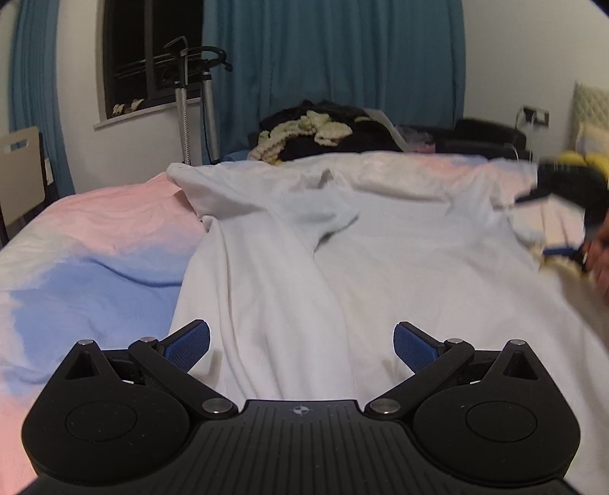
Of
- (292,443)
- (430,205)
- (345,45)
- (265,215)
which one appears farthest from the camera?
(345,45)

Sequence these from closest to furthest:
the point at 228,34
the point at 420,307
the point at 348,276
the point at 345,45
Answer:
the point at 420,307, the point at 348,276, the point at 228,34, the point at 345,45

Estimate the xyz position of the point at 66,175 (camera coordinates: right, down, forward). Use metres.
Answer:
(-1.482, -0.499, 1.282)

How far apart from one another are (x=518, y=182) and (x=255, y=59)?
1.405 metres

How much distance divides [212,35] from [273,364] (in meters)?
1.552

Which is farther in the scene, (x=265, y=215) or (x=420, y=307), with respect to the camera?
(x=265, y=215)

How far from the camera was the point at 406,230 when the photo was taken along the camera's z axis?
0.324 metres

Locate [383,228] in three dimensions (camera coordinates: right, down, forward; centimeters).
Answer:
(9.8, -3.1, 33.0)

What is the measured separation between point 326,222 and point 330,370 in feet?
0.709

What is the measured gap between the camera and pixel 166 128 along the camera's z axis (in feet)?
4.536

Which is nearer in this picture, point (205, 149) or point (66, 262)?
point (66, 262)

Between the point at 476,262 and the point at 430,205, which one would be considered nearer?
the point at 476,262

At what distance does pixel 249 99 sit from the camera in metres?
1.379

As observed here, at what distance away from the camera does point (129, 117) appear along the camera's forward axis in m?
1.299

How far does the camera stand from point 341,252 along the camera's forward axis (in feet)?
0.923

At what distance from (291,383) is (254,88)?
158.8 cm

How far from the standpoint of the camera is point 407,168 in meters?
0.571

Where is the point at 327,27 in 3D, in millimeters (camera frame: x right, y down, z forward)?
(144, -1277, 1223)

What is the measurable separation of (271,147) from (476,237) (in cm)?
110.5

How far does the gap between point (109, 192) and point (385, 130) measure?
1.166 metres

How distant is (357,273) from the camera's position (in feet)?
0.826

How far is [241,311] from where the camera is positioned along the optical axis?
0.639ft

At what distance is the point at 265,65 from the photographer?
128.3 centimetres
